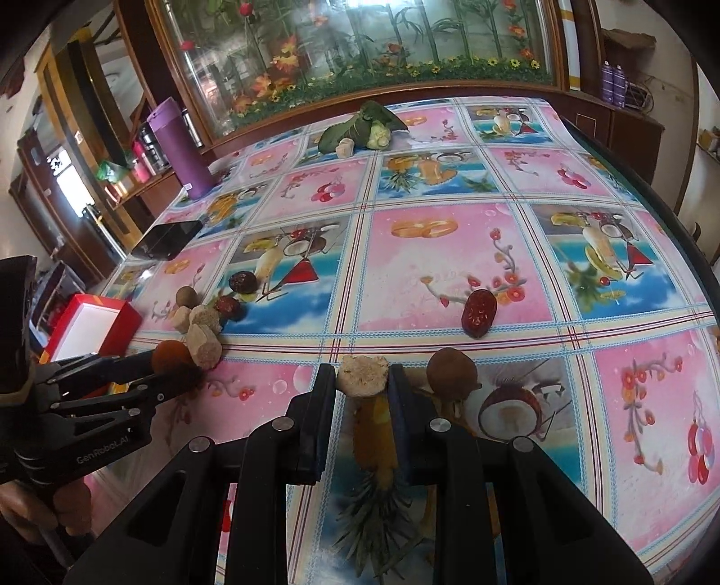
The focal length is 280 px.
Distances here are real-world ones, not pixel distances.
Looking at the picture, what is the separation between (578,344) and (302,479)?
15.6cm

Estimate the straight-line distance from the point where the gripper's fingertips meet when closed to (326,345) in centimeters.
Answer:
4.4

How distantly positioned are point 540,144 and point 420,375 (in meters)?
0.381

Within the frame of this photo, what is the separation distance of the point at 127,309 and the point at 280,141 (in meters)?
0.429

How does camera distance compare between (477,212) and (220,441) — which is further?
(477,212)

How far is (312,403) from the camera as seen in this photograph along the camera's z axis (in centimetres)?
8.7

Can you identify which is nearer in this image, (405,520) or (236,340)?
(405,520)

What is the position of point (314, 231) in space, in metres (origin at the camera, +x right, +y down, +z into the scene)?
(-0.040, -0.064, 0.249)

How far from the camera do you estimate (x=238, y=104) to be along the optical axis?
106.0 cm

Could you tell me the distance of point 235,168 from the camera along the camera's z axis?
0.498m

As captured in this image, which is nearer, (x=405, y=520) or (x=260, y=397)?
(x=405, y=520)

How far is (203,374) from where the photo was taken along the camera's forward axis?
0.574 feet

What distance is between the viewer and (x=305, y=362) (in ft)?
0.535

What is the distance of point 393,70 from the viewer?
891mm

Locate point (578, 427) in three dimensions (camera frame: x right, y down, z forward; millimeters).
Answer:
(110, 63, 94)

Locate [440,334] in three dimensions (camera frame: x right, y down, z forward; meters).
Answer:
(0.047, 0.019, 0.153)

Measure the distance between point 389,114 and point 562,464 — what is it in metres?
0.422

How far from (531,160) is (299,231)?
0.956ft

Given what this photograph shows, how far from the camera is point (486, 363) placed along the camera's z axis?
0.133 m

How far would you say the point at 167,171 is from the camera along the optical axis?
1.173 m

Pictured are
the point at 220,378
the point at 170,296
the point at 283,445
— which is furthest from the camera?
the point at 170,296

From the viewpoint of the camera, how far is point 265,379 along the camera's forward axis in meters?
0.161

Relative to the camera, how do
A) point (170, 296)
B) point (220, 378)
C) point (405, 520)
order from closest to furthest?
point (405, 520)
point (220, 378)
point (170, 296)

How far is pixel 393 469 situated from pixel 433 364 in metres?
0.054

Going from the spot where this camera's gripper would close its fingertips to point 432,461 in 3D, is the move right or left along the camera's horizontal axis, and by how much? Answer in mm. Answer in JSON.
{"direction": "right", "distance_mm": 19}

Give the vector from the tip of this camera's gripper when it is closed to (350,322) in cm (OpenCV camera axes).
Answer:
(-0.6, -2.2, 4.5)

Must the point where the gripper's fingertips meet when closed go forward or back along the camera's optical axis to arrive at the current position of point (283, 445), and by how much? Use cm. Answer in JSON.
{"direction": "back", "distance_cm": 6.2}
